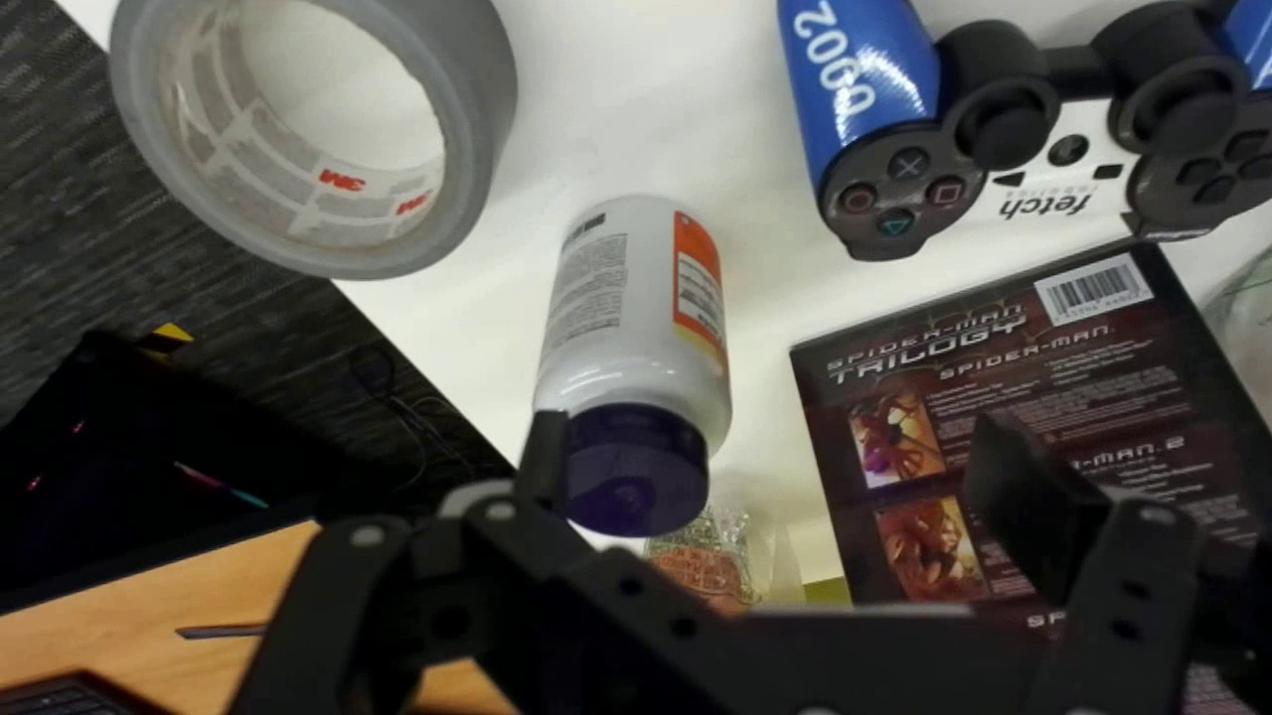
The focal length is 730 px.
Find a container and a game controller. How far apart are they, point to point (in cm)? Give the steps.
Container: at (633, 363), depth ≈ 20.6 cm
Game controller: at (978, 130), depth ≈ 19.3 cm
Gap across the image ≈ 11.0 cm
Depth gap = 20.6 - 19.3 = 1.3 cm
Distance = √(gap across the image² + depth gap²) = √(11.0² + 1.3²) = 11.1 cm
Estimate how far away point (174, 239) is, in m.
1.240
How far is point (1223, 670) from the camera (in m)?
0.114
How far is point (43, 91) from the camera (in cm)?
107.3
